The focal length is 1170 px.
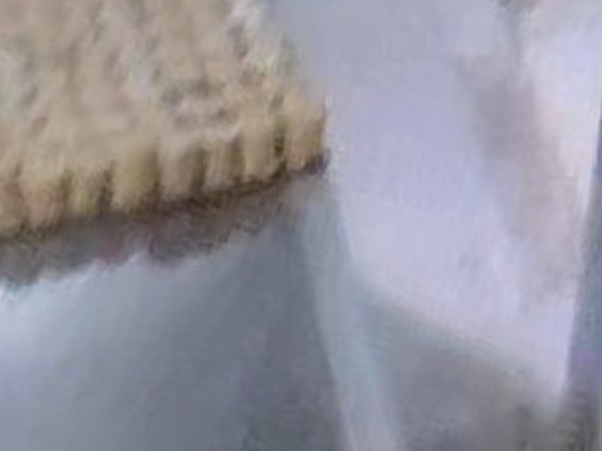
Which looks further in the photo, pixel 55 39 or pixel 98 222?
pixel 55 39

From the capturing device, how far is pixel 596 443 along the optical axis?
59.44 inches

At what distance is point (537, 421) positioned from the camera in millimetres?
1527

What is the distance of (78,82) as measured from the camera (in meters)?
0.859

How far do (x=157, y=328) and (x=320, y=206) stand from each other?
0.144 m

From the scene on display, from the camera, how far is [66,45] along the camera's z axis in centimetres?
88.8

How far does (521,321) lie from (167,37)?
110.5 centimetres

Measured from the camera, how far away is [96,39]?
0.900m

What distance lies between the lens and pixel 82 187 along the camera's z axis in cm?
79.8

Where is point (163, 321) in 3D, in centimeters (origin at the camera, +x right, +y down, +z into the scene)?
(-9.3, 6.5, 78.6)

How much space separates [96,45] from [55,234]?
0.173 metres

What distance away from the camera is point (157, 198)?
802 millimetres

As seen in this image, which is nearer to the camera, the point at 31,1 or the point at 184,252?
the point at 184,252

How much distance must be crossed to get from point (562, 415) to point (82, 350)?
90.4 centimetres

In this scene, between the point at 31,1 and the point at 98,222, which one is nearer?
the point at 98,222

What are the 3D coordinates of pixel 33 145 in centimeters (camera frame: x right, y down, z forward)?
(-19.0, -5.7, 81.9)

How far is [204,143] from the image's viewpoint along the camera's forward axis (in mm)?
818

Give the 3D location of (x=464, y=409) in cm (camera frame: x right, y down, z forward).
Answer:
(21.1, 23.9, 154.1)

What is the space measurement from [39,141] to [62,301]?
126 millimetres

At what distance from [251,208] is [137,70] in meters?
0.145

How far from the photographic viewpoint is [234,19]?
0.914m
